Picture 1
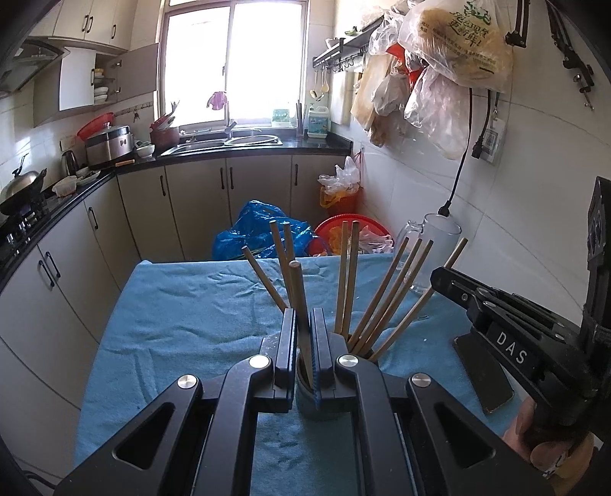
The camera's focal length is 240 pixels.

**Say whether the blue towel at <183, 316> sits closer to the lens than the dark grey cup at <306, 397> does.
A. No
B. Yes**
A

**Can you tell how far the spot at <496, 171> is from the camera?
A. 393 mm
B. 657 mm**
A

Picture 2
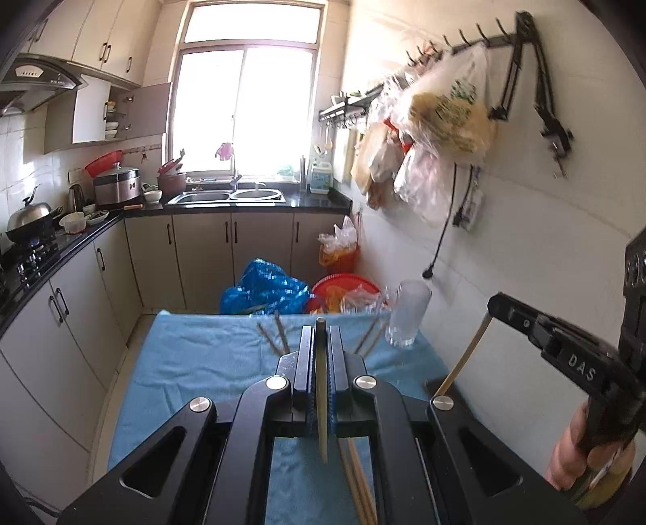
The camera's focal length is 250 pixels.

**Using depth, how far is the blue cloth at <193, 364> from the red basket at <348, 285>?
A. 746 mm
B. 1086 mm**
A

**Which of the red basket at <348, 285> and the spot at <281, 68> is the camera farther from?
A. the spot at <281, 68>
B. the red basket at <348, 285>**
A

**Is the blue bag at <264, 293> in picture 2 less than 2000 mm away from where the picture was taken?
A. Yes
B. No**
A

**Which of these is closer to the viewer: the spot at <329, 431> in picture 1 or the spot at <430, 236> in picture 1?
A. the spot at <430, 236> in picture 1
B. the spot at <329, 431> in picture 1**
B

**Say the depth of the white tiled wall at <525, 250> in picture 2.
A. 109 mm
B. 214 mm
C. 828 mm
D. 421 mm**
D

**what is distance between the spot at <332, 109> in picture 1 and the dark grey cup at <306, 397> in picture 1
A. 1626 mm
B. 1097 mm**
A

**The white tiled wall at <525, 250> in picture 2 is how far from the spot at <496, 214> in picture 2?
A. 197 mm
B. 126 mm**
B

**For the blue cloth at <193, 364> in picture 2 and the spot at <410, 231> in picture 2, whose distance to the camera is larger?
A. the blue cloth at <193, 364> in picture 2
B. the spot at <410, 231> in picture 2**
B

